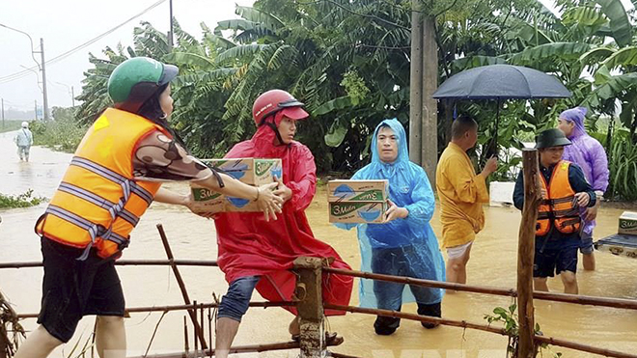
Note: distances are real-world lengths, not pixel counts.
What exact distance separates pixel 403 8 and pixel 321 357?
8.20 metres

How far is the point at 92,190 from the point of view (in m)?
2.44

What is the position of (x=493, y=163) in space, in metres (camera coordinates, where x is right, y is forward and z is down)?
(1.35, 4.75, -0.12)

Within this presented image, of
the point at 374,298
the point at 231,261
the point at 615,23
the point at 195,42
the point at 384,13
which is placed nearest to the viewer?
the point at 231,261

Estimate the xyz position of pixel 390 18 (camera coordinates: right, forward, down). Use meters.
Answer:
(1.41, 12.04, -3.14)

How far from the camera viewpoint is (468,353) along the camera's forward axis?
390 cm

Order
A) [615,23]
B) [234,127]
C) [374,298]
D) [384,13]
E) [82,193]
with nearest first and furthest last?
[82,193]
[374,298]
[615,23]
[384,13]
[234,127]

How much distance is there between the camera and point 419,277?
13.1ft

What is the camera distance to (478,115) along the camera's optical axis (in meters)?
11.5

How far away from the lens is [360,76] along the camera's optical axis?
12.4 m

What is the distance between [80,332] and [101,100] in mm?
20582

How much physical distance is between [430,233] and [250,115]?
33.4ft

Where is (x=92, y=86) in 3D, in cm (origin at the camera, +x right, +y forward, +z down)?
(-994, 2702, -407)

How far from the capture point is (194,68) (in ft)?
54.8

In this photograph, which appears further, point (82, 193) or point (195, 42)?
point (195, 42)

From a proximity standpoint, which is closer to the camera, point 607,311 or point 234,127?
point 607,311

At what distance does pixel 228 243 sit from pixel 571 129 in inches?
140

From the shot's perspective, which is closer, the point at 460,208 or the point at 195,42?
the point at 460,208

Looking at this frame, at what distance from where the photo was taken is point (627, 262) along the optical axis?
242 inches

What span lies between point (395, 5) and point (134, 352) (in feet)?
26.7

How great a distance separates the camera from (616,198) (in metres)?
10.2

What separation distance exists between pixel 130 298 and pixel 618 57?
719cm

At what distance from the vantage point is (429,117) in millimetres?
10359
